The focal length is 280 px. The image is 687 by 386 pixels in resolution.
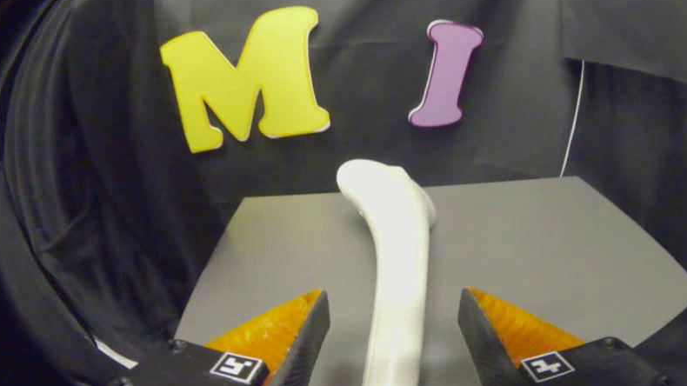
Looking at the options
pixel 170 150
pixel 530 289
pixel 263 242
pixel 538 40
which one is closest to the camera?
pixel 530 289

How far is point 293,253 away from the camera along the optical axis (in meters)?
0.266

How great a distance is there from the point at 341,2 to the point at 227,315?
63.0 centimetres

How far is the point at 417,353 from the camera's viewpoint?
13.0cm

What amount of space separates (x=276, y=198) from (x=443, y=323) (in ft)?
0.898

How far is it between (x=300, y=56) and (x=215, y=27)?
0.228 metres

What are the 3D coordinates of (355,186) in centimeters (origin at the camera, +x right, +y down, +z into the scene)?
(1.0, -0.6, 23.6)

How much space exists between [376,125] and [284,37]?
314mm

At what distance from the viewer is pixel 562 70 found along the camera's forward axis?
1.629 ft

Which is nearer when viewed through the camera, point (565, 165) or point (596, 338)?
point (596, 338)

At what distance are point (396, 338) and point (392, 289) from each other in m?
0.038

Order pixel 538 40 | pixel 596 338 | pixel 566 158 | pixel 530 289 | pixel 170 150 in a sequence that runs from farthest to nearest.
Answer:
pixel 566 158, pixel 538 40, pixel 170 150, pixel 530 289, pixel 596 338

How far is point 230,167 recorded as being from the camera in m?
0.616

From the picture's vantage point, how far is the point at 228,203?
667 mm

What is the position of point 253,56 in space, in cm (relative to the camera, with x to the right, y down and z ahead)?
(-19.9, -31.2, 48.6)

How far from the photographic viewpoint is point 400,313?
0.150 metres

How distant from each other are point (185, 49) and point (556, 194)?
2.517 feet

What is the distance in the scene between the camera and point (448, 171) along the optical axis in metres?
0.731

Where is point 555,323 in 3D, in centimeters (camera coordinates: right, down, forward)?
(15.0, 11.7, 14.1)

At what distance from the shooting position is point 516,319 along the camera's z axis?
0.092m

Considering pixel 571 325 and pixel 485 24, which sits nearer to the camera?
pixel 571 325

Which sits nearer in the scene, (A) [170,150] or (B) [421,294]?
(B) [421,294]

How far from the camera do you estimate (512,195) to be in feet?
1.067
